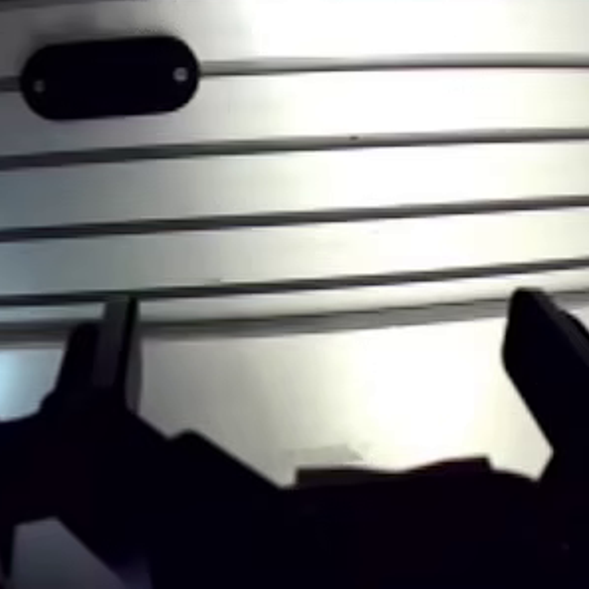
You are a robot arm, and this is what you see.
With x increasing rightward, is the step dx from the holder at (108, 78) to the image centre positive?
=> yes
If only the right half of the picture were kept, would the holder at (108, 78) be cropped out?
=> yes
